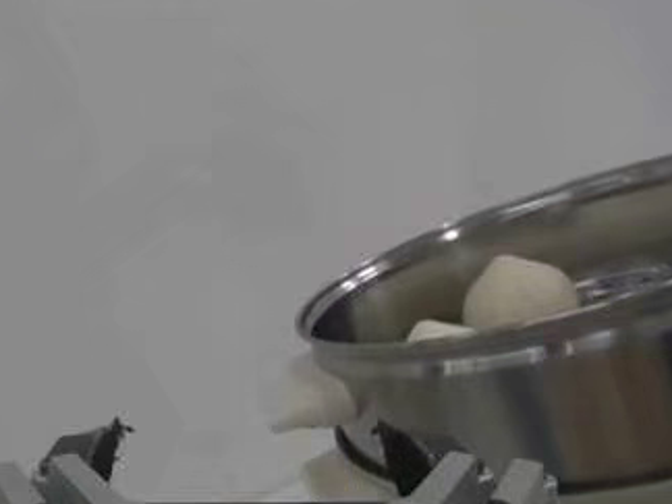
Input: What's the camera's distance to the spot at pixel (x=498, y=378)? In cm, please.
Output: 30.0 centimetres.
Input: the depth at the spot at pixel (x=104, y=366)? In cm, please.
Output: 64.0 centimetres.
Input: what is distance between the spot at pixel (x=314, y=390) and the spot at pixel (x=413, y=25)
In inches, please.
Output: 18.9 inches.
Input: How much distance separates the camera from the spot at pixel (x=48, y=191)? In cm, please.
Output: 61.0 centimetres.
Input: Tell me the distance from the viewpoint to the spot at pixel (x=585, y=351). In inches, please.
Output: 11.4 inches.
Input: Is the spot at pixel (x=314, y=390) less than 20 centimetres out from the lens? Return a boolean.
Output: False
